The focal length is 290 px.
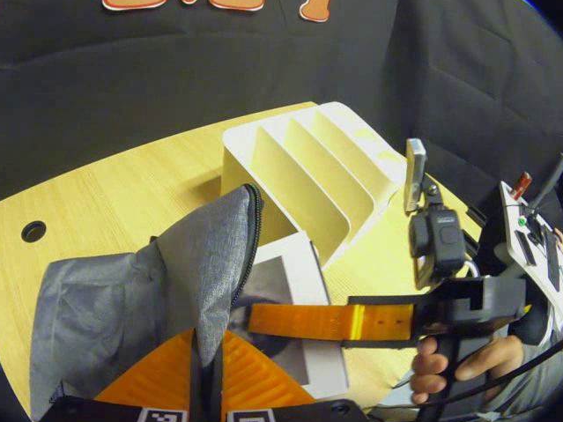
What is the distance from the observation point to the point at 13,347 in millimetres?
226

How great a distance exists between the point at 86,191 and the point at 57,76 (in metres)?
0.280

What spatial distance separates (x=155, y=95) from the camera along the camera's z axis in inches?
20.49

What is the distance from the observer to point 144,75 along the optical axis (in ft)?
1.498

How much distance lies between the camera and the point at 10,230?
13.77 inches

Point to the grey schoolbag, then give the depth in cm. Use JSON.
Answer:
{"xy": [106, 312], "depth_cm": 28.8}

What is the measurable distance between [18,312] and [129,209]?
0.306m

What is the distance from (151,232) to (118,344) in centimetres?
24.9

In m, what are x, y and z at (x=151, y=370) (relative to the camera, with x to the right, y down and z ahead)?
(-0.045, 0.071, 0.084)

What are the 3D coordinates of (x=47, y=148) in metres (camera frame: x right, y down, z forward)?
(-0.451, -0.152, 0.403)

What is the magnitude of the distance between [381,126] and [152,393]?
4.479 ft

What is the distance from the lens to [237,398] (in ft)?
0.251

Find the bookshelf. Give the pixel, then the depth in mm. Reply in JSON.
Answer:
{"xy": [309, 160], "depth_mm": 514}

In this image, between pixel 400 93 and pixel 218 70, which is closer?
pixel 218 70

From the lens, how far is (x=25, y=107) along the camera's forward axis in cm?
30.2

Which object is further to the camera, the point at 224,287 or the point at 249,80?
the point at 249,80

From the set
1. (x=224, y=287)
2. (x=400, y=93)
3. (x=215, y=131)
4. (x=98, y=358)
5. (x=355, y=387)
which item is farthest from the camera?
(x=400, y=93)

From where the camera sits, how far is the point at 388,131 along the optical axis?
4.051 feet

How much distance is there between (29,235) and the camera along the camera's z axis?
0.363 meters

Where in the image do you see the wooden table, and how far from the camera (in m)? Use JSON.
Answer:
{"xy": [99, 188], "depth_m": 0.491}
